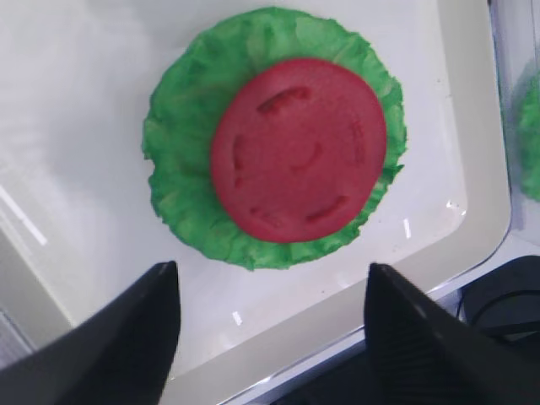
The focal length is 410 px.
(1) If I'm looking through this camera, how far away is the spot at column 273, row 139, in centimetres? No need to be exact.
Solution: 17 centimetres
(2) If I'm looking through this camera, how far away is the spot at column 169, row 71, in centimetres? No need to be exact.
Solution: 16 centimetres
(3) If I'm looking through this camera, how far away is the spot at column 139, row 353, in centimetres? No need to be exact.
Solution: 9 centimetres
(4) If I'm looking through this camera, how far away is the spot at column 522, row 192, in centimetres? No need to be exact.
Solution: 26 centimetres
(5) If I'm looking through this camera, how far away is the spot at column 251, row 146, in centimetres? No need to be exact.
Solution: 17 centimetres
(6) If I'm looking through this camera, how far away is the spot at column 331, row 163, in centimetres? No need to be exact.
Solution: 19 centimetres
